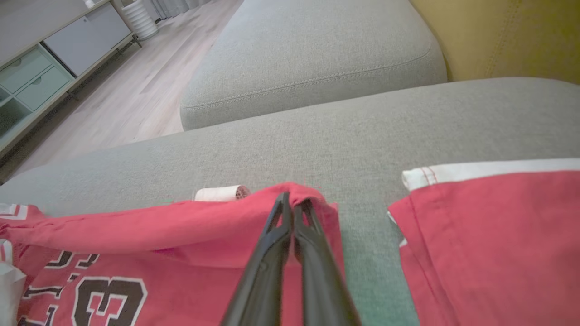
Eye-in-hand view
Find the depth of the spot at pixel (x=531, y=229). In centimeters, please. Digits only.
10.2
From where this photo was taken, how far away is the spot at pixel (x=92, y=167), in centimeters? Digits only.
34.1
How far back from the lens is the spot at pixel (x=429, y=74), in centimeters? Digits only.
36.5
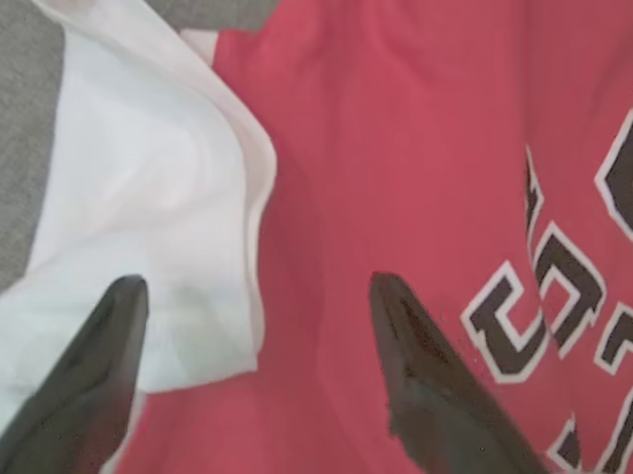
Find the depth of the curled white sleeve located at (x=164, y=188). In centimeters, please. Digits only.
13.5
From where this photo was taken, how far away is the spot at pixel (x=427, y=451), in centimeters? Digits only.
7.9
How far back from the lens is the spot at pixel (x=30, y=368), in centimeters? Digits only.
12.0
